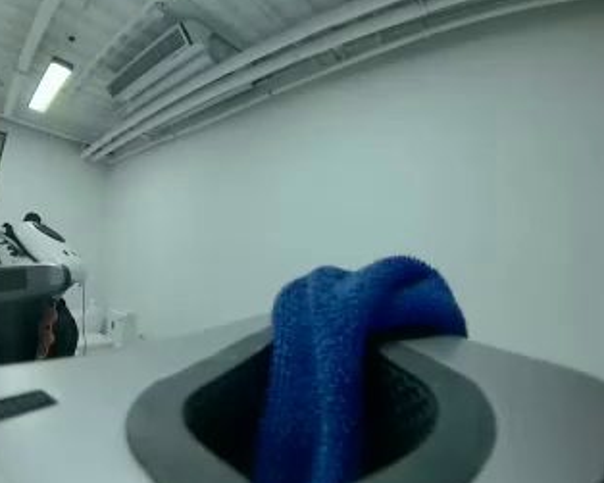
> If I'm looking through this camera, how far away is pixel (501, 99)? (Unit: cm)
Pixel (501, 99) sits about 118.3 centimetres away.
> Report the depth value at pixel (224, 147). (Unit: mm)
About 2375 millimetres.
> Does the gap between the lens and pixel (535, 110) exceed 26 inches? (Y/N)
Y
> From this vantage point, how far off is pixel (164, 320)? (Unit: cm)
The camera is 275.7 centimetres from pixel (164, 320).
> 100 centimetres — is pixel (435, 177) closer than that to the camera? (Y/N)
N
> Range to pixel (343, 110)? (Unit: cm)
I'd estimate 173.6 centimetres.
